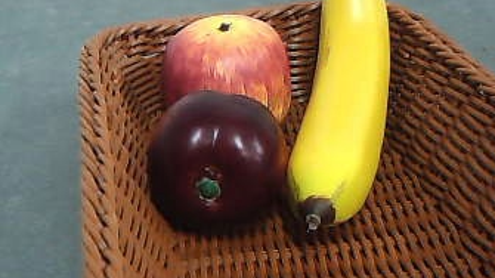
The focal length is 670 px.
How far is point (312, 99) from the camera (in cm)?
34.0
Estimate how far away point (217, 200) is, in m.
0.30
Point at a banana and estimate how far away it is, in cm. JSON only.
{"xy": [336, 153], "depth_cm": 29.7}
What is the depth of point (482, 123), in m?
0.31
